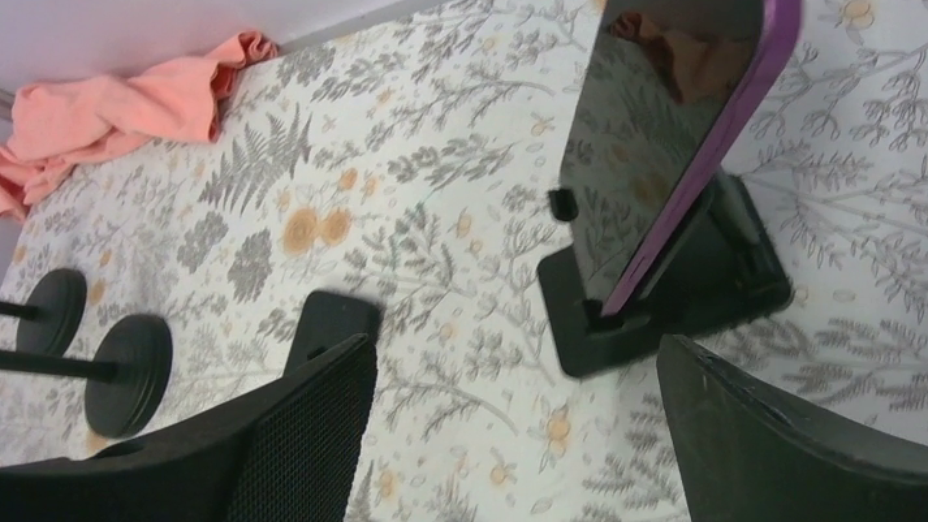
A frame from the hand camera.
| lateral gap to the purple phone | right by 0.036 metres |
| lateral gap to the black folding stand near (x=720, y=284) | right by 0.092 metres |
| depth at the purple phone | 0.150 metres |
